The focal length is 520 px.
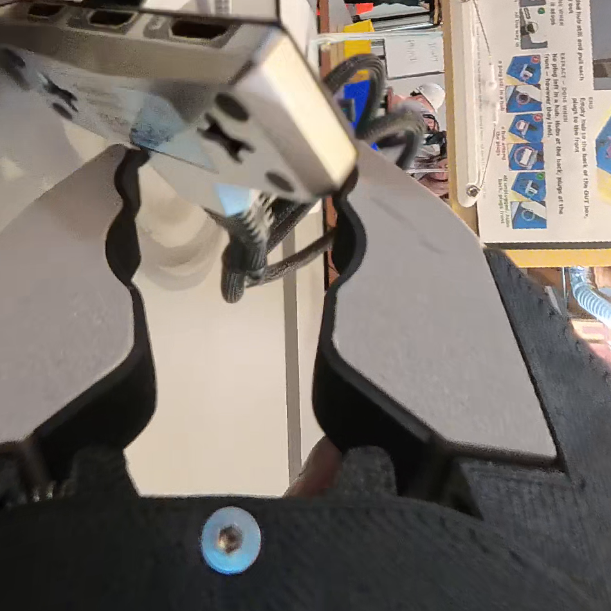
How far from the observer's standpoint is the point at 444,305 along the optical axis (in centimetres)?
8.6

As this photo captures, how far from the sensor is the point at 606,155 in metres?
0.52

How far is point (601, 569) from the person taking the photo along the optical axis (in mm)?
63

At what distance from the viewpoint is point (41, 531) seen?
0.05 metres

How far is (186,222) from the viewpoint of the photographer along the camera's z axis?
26.0cm

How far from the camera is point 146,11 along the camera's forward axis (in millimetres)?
83

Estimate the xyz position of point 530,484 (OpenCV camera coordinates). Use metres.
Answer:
(0.024, 0.018, 0.068)

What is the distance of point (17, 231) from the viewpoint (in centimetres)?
8.9

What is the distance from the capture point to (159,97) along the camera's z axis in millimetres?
83

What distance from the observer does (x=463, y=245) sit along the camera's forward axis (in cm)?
9.7
